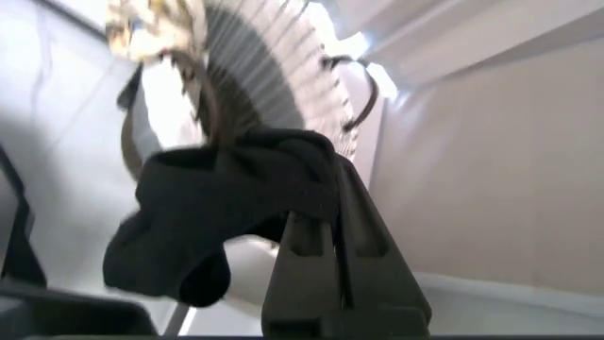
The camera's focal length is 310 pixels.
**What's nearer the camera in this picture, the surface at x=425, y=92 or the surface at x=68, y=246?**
the surface at x=68, y=246

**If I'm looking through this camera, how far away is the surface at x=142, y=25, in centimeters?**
It's about 34.8cm away.

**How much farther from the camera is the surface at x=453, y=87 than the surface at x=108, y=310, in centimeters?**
I'd say 91.0cm.

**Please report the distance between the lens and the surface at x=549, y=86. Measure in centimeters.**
93.8cm or so.

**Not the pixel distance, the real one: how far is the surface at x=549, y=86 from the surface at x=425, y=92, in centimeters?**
Approximately 42.9cm.

